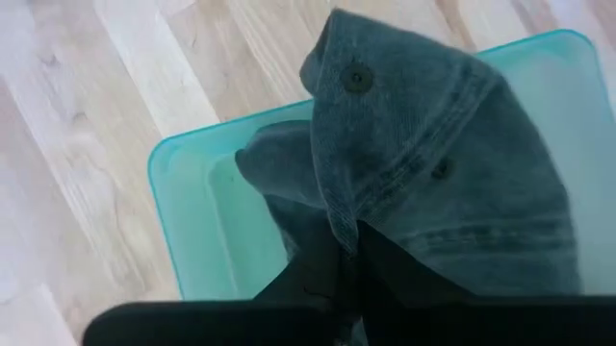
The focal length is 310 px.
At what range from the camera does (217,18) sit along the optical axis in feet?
0.790

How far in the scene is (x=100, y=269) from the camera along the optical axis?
0.247m

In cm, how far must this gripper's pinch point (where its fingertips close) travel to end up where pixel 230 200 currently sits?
15.0

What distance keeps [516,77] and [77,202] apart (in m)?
0.352

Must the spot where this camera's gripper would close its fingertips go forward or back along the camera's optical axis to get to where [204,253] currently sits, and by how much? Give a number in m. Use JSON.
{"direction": "forward", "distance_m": 0.132}

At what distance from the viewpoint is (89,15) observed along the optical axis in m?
0.247

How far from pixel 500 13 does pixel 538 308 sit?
261 mm

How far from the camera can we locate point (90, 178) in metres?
0.247

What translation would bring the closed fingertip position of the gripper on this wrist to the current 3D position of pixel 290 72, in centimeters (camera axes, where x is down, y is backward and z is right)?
(-9.8, -12.7, -2.6)

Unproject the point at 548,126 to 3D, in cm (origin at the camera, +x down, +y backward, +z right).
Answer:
(-3.7, -22.6, 17.4)

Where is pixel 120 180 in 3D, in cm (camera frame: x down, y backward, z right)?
(0.3, -24.6, -15.1)

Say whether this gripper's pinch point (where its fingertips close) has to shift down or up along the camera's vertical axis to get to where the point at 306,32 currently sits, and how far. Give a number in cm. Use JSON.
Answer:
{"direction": "up", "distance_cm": 12.9}

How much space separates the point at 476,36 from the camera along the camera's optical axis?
0.229 metres

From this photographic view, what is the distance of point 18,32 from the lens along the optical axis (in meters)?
0.250

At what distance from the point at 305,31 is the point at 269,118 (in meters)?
0.072

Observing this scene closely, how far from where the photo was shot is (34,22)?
0.250m

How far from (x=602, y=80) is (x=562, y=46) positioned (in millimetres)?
37

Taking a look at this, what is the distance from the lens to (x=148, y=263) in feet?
0.803

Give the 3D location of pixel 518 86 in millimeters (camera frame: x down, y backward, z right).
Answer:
(-66, -227, 153)

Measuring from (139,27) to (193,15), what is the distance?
0.045m

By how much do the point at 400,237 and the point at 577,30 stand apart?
227mm

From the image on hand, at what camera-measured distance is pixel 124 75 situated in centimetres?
24.6
